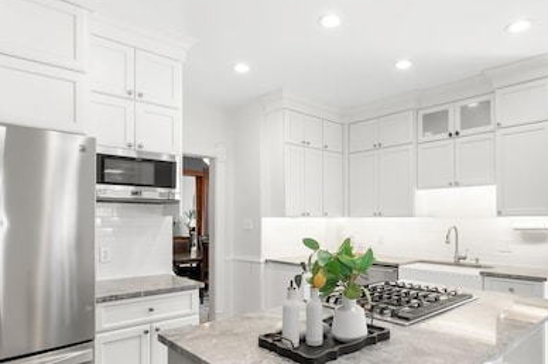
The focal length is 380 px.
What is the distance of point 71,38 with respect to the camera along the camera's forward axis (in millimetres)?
2359

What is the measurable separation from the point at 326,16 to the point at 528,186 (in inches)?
93.7

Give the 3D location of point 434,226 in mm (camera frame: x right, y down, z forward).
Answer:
(1933, 541, 4350)

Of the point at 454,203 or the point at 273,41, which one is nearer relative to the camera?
the point at 273,41

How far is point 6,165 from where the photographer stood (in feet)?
6.49

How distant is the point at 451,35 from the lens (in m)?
2.92

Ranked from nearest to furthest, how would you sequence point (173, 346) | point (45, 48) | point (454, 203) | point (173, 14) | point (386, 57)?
point (173, 346)
point (45, 48)
point (173, 14)
point (386, 57)
point (454, 203)

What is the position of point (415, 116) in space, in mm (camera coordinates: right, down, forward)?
(1649, -741, 4300)

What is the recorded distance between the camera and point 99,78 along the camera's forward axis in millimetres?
2842

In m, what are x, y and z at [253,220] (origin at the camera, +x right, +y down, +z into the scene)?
(-0.22, 0.48, 4.56)

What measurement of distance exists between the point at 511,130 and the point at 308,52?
2.05m

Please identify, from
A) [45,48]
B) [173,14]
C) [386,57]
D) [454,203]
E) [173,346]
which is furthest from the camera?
[454,203]

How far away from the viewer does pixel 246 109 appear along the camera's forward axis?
15.8ft

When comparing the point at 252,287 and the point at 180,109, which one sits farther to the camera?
the point at 252,287

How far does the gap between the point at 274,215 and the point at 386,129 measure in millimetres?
1710

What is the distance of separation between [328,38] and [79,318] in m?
2.56

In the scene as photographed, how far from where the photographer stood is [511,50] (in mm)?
3109

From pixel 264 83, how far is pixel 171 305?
8.06 ft

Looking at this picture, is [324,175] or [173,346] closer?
[173,346]

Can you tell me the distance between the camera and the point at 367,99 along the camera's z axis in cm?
456

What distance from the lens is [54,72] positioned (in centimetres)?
228

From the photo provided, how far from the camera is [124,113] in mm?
2927

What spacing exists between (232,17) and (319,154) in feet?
7.42
